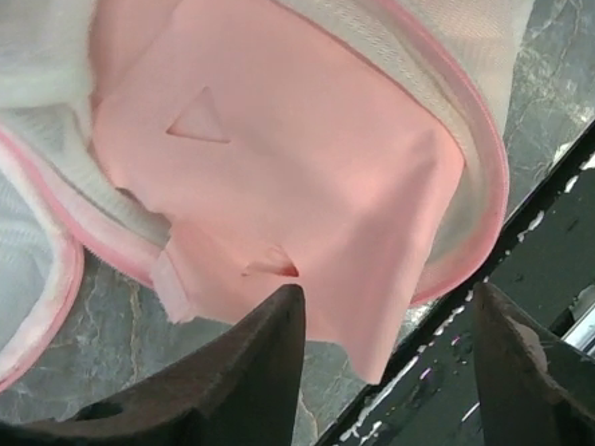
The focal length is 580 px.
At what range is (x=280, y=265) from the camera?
7.77 inches

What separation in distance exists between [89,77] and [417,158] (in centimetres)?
9.7

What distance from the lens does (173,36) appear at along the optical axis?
6.74 inches

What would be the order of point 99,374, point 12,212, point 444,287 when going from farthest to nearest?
point 99,374
point 12,212
point 444,287

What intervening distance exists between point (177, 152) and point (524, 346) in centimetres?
12.1

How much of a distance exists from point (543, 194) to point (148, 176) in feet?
0.498

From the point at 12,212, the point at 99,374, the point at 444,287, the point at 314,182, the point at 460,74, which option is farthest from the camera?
the point at 99,374

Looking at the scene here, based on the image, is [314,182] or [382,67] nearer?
[382,67]

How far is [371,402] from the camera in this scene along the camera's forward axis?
0.258m

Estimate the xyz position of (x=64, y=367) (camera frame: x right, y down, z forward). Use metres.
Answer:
(-0.096, 0.061, 0.261)

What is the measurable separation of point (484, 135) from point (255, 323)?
9.1 cm

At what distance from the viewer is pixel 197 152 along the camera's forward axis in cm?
17.9

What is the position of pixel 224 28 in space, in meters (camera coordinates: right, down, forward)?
(-0.019, -0.054, 0.165)

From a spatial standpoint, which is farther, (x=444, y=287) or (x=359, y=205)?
(x=444, y=287)

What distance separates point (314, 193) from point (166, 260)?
0.157ft

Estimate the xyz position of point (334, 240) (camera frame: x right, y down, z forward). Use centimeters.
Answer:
(1.2, 0.6, 18.7)

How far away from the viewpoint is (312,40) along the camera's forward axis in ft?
0.526

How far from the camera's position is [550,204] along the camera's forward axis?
0.748 feet

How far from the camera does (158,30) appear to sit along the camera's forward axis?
6.79 inches

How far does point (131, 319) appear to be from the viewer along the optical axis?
0.832ft

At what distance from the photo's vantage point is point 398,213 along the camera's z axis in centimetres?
17.6

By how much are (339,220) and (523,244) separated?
0.096 metres
